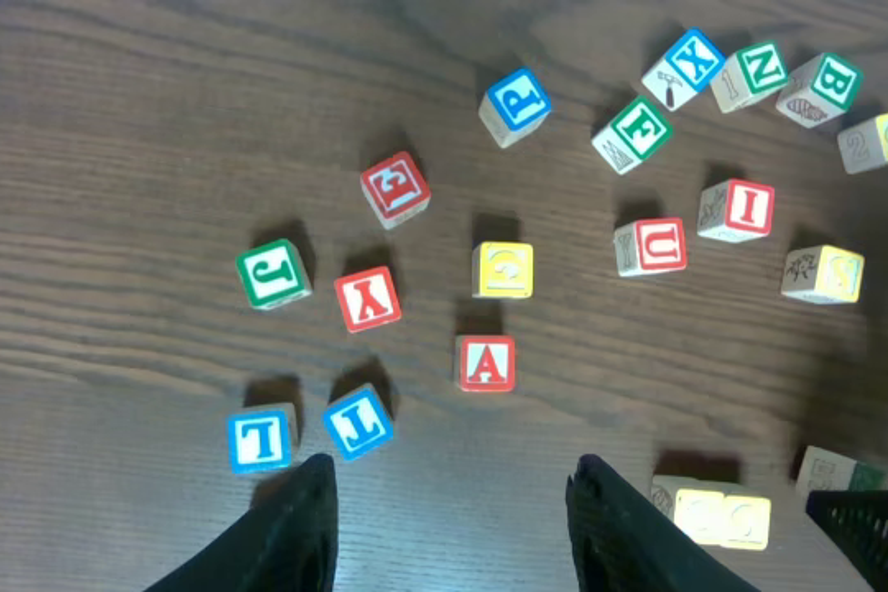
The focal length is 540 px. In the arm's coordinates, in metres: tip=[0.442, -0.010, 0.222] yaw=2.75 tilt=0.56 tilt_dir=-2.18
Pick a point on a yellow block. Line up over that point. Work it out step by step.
Yellow block: pixel (502, 257)
Going straight down, the gripper lands at: (394, 384)
Offset right in the image ~ 0.057 m
Offset up in the image ~ 0.073 m
Image right, in the arm's axes = (cos(yaw), sin(yaw)) = (cos(2.75), sin(2.75)) = (-0.924, 0.382)
Image up, in the arm's axes = (-sin(yaw), cos(yaw)) = (-0.382, -0.924)
Move = offset right * image right + offset up * image up = 0.057 * (-0.924, 0.382) + 0.073 * (-0.382, -0.924) = (-0.081, -0.046) m
New position = tip + move = (0.442, -0.010) + (-0.081, -0.046) = (0.361, -0.056) m
Distance to move = sqrt((-0.081)**2 + (-0.046)**2) = 0.093 m
Lined up before the move (within 0.02 m)? 0.093 >= 0.02, so no
